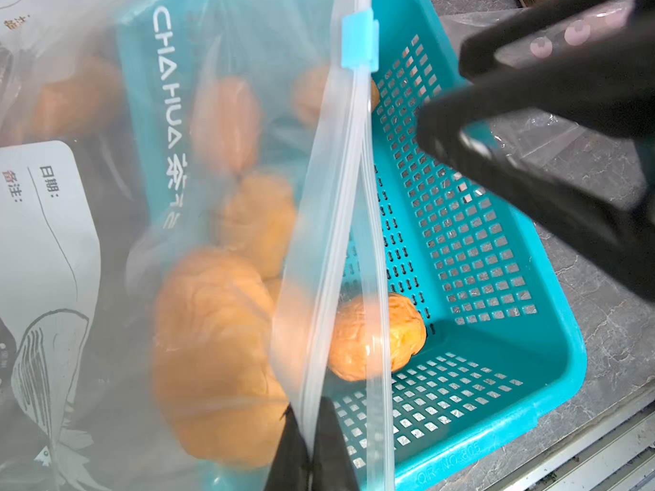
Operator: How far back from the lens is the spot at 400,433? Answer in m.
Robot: About 0.209 m.
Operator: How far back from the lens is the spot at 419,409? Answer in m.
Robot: About 0.226 m.
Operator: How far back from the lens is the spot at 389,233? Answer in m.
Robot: About 0.336 m.
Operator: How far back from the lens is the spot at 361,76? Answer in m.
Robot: About 0.103 m.
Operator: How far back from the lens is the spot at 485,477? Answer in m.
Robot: About 0.307 m.
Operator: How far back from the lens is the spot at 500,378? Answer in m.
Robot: About 0.239 m.
